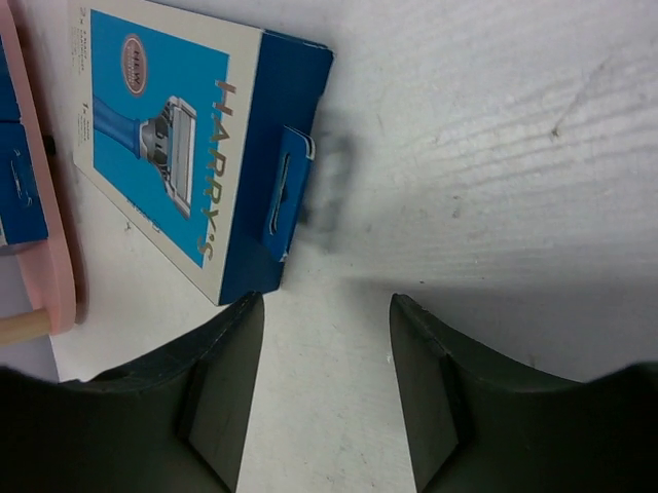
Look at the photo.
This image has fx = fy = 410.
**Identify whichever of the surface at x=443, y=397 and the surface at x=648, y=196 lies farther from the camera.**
surface at x=648, y=196

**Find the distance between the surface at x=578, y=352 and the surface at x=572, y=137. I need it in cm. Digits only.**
5.9

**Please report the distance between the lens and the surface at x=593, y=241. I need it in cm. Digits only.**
10.6

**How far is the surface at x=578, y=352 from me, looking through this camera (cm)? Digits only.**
11.3

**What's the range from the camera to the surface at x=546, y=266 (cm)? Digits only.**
11.5

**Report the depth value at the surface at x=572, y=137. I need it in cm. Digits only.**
10.5

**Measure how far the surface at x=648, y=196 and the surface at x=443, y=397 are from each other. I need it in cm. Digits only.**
7.2

